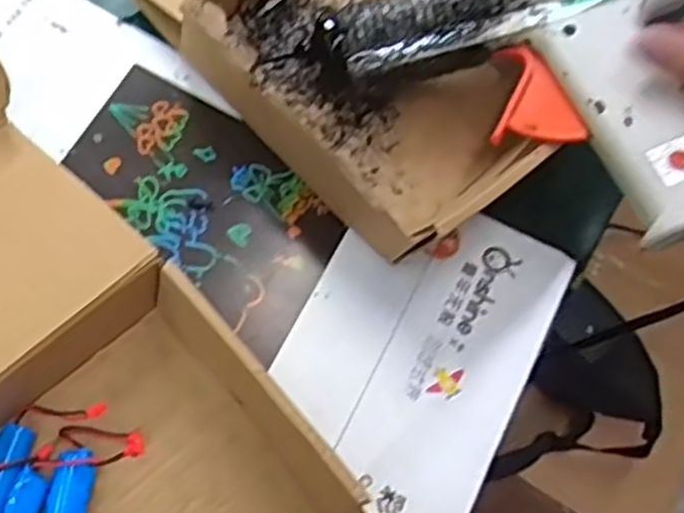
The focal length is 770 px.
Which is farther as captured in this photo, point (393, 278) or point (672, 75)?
point (393, 278)

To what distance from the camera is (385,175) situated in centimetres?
41.9

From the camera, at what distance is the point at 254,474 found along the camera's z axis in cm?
35.0

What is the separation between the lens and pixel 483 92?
448 mm

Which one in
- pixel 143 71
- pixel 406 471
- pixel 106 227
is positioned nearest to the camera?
pixel 106 227

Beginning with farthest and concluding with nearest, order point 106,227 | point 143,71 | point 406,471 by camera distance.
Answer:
1. point 143,71
2. point 406,471
3. point 106,227

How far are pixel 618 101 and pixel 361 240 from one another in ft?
0.427

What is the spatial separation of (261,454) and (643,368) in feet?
1.828

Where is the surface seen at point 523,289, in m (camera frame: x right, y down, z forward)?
(0.088, 0.016, 0.413)

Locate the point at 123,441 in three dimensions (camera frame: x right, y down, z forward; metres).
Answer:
(-0.099, 0.084, 0.340)

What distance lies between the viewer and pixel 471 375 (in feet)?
1.282

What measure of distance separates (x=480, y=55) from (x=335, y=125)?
0.261 feet

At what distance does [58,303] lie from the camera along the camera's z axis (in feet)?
1.057

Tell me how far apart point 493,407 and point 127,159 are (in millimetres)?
218

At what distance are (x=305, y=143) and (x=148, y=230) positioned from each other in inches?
3.59

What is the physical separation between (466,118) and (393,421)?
0.565ft

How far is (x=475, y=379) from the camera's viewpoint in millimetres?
390

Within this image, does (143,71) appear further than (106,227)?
Yes

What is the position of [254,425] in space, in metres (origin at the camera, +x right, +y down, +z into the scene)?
(-0.041, 0.078, 0.356)

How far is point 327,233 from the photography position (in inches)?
15.97

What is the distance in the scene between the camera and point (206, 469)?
1.138 ft

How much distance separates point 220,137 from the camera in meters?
0.407
